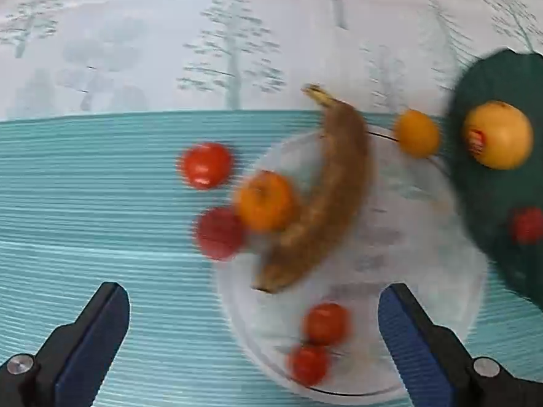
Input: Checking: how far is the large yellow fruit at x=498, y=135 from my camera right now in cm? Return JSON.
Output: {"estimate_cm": 22.9}
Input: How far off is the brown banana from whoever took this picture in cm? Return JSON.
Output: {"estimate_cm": 23.4}
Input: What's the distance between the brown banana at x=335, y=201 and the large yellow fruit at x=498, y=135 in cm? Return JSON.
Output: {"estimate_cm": 13.5}
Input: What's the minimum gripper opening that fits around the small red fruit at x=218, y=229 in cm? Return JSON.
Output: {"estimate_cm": 3.2}
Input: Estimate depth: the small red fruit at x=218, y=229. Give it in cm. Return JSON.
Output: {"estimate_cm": 23.7}
